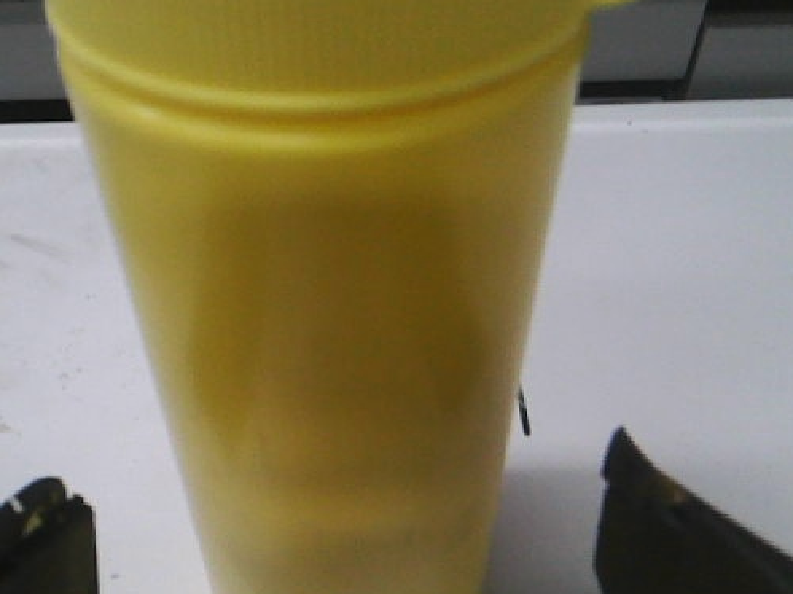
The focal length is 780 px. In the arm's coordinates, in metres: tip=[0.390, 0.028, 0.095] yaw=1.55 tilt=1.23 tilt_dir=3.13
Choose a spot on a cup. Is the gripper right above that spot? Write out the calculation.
Cup: pixel (324, 131)
Where the gripper would land: (344, 528)
Gap right in the picture ≈ 0.001 m
Gap up in the picture ≈ -0.001 m
Picture right, in the arm's axes = (cos(yaw), sin(yaw)) = (cos(1.55), sin(1.55)) = (0.021, 1.000)
Picture up, in the arm's axes = (-sin(yaw), cos(yaw)) = (-1.000, 0.021)
Move = gap right · picture right + gap up · picture up = 0.001 · (0.021, 1.000) + (-0.001) · (-1.000, 0.021) = (0.001, 0.001) m
Goal = tip + move = (0.390, 0.028) + (0.001, 0.001) = (0.391, 0.029) m
Distance to move = √(0.001² + 0.001²) = 0.001 m
Lined up (within 0.02 m)? 0.001 < 0.02, so yes
